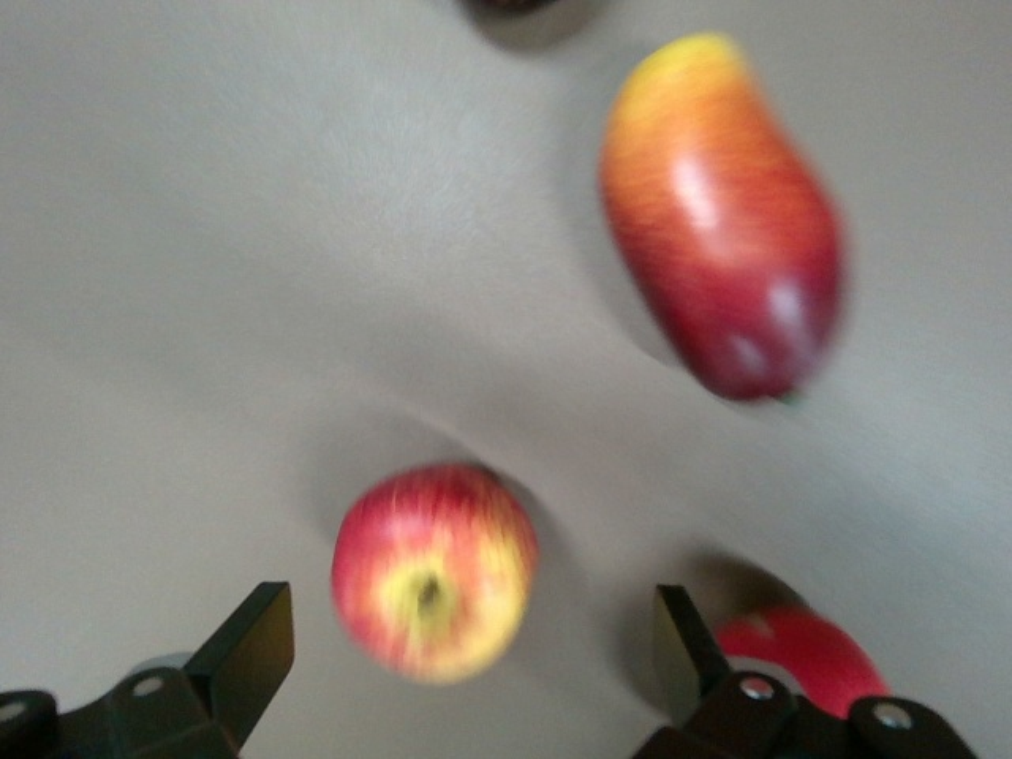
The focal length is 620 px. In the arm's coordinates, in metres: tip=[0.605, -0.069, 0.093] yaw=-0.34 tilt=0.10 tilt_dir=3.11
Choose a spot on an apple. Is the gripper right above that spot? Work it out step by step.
Apple: pixel (437, 546)
Spot straight below the gripper: (491, 558)
Gap right in the picture ~ -0.017 m
Gap up in the picture ~ 0.004 m
Picture right, in the arm's axes = (cos(yaw), sin(yaw)) = (cos(-0.34), sin(-0.34)) = (0.943, -0.333)
Picture up, in the arm's axes = (-sin(yaw), cos(yaw)) = (0.333, 0.943)
Move = gap right * picture right + gap up * picture up = -0.017 * (0.943, -0.333) + 0.004 * (0.333, 0.943) = (-0.015, 0.009) m
Goal = tip + move = (0.605, -0.069) + (-0.015, 0.009) = (0.590, -0.060) m
Length of the move = sqrt((-0.015)**2 + 0.009**2) = 0.017 m
Lined up (within 0.02 m)? 0.017 < 0.02, so yes
